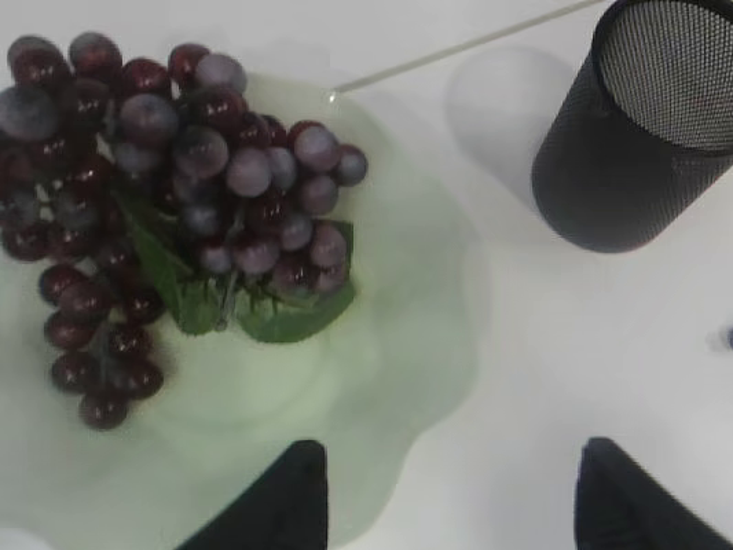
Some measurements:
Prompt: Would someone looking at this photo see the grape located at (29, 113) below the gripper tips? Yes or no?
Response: no

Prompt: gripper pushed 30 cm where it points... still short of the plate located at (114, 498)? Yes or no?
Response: no

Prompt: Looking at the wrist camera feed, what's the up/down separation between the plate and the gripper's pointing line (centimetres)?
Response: 10.7 down

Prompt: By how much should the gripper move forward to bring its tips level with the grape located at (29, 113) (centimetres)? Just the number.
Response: 13.3

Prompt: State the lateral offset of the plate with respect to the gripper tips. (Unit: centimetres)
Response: 14.2 left

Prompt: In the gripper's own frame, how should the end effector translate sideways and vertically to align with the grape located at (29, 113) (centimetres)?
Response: 14.0 left, 5.2 up

